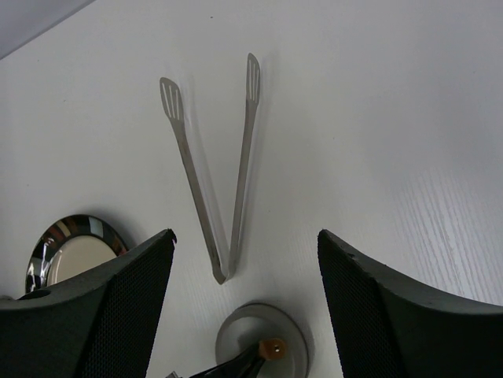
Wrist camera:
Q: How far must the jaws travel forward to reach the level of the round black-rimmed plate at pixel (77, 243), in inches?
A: 6.2 in
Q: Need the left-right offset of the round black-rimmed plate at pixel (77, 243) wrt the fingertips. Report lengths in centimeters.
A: 26.0 cm to the left
